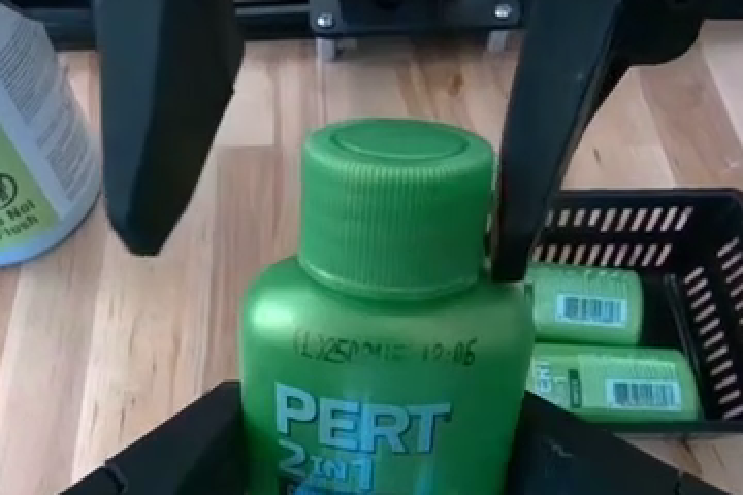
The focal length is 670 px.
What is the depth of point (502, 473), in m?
0.095
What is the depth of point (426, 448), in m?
0.085
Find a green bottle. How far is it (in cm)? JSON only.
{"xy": [384, 335], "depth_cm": 8.0}
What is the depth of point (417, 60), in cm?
42.2
